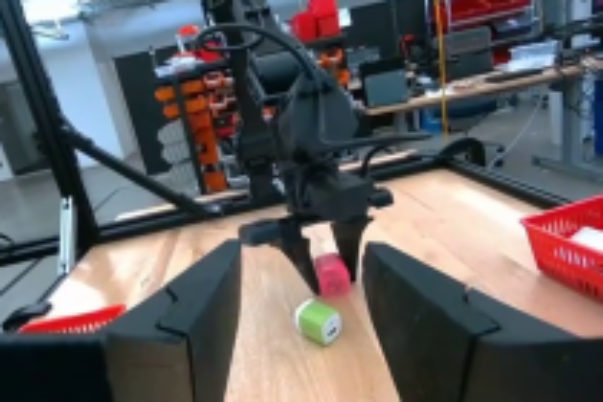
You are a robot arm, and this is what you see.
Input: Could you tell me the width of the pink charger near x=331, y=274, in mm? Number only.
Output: 35
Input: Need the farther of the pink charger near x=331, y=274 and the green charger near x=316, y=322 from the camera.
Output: pink charger
